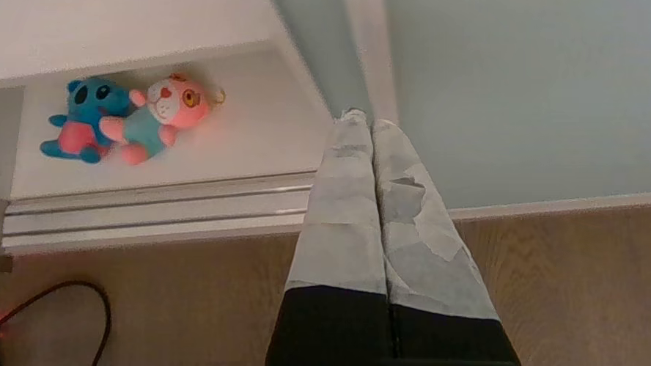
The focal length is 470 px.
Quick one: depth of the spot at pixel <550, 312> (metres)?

Approximately 0.846 m.

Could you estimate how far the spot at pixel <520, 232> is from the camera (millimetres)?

It's roughly 882 mm from the lens.

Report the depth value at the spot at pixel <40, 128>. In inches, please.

The spot at pixel <40, 128> sits about 38.9 in away.

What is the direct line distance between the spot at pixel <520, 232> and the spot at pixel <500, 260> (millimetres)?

My estimate is 64 mm.

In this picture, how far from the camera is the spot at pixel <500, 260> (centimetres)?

That's 87.6 cm.

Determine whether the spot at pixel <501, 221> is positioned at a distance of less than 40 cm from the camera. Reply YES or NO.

NO

